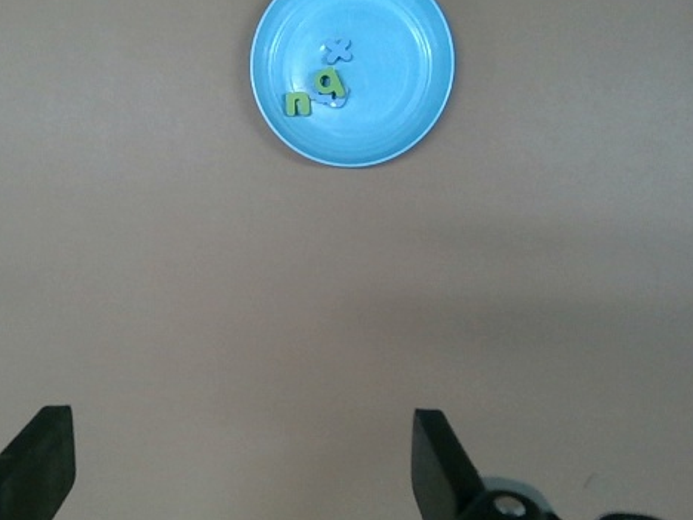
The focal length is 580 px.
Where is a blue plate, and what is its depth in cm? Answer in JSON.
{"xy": [393, 101], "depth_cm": 58.2}
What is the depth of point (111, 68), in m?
0.598
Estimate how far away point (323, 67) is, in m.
0.583
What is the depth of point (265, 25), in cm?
56.7
